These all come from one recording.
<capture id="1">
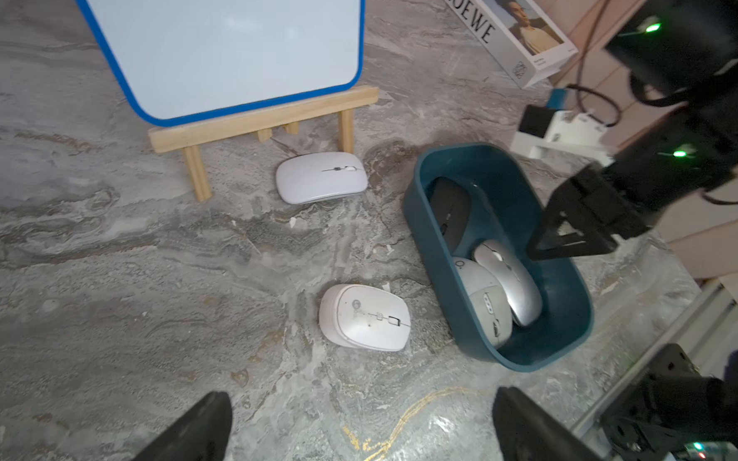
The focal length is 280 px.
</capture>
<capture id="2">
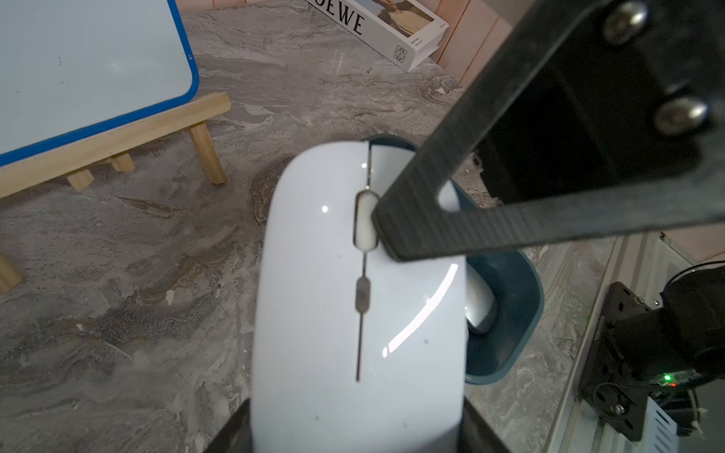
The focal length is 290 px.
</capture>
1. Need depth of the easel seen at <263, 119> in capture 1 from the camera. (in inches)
Looks like 10 inches.
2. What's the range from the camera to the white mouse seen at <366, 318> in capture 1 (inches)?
The white mouse seen at <366, 318> in capture 1 sits about 11 inches away.
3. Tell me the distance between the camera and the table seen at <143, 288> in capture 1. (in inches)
About 10 inches from the camera.
